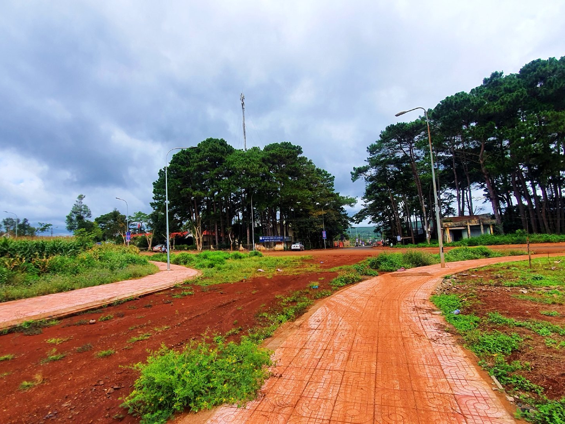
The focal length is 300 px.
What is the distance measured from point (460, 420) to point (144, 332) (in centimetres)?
474

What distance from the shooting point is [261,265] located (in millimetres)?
17278

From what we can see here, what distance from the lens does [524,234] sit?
29086 millimetres

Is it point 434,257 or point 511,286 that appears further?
point 434,257

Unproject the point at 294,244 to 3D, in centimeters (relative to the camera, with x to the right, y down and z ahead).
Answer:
(150, 477, 4310)

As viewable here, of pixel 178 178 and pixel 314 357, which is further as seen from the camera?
pixel 178 178

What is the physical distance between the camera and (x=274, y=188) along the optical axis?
40.8 meters

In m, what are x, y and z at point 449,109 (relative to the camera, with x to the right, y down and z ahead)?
(17.61, -10.88, 33.02)

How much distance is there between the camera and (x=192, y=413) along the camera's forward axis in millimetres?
2685

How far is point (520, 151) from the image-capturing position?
92.9 feet

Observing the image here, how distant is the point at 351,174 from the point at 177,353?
46202mm

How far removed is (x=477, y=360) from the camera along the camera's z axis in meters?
3.68

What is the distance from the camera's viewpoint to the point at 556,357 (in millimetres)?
3570

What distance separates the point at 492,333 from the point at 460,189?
45.2 meters

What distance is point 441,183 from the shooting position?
4421 cm

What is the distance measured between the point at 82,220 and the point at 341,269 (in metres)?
54.5

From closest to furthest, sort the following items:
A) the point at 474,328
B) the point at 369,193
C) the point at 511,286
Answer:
the point at 474,328, the point at 511,286, the point at 369,193

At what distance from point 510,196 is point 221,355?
4648 cm

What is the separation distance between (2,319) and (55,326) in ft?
4.00

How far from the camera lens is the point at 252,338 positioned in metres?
4.67

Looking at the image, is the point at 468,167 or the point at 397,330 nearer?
the point at 397,330

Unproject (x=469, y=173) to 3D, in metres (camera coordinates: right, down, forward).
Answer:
(22.98, -4.73, 38.64)

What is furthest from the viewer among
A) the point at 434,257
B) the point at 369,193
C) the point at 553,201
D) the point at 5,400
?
the point at 369,193
